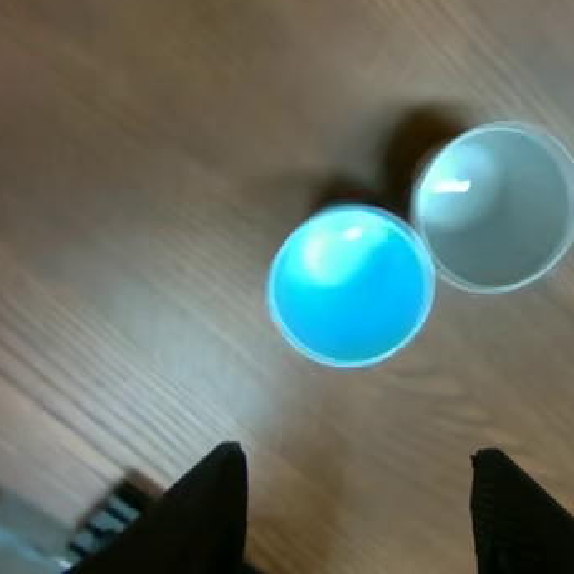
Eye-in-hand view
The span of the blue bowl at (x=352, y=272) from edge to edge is 8 centimetres.
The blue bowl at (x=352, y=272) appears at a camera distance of 27 centimetres.
